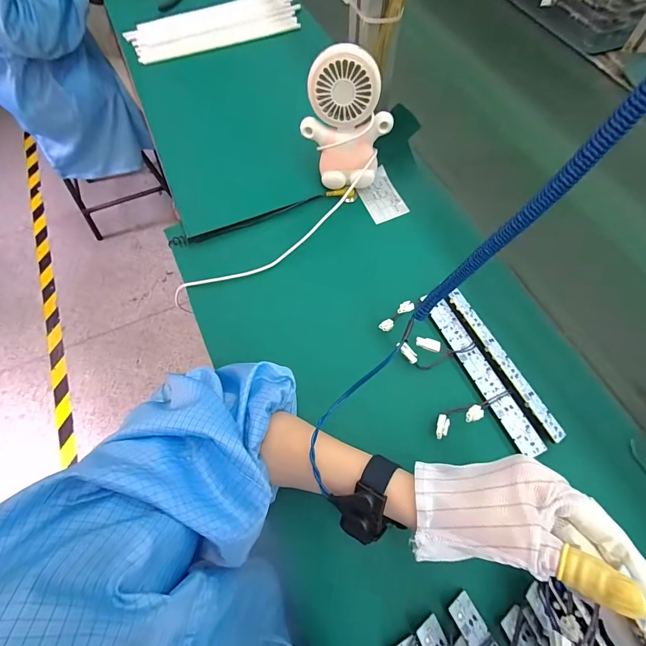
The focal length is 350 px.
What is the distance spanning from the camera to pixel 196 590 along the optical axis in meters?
0.21

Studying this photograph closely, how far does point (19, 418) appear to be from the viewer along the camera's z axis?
114.7cm

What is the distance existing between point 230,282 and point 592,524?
39.0cm

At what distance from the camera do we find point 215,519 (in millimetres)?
227

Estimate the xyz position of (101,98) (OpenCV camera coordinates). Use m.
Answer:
(-0.617, -0.623, 0.963)

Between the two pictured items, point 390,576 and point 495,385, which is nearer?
point 390,576

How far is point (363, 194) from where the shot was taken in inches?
18.96

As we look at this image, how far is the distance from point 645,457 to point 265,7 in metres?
0.91

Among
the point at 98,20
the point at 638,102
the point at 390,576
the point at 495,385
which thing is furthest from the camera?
the point at 98,20

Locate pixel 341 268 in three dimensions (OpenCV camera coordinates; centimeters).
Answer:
(2.4, -6.9, 43.9)

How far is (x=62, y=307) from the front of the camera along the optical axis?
132.1cm

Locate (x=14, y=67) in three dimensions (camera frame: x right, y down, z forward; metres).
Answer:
(-0.742, -0.614, 0.831)

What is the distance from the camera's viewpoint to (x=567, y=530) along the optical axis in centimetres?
21.3

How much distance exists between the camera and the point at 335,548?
1.042 ft

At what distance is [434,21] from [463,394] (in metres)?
0.68

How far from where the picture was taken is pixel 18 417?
1.15 m

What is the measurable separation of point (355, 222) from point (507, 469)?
0.34 m

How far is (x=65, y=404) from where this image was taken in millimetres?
1154

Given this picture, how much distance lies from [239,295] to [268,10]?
24.19 inches

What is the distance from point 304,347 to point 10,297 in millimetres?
1479

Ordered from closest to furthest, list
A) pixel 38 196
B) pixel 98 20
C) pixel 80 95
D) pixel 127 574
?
pixel 127 574
pixel 98 20
pixel 80 95
pixel 38 196

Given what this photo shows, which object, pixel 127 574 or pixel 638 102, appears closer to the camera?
pixel 638 102

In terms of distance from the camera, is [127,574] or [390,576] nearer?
[127,574]
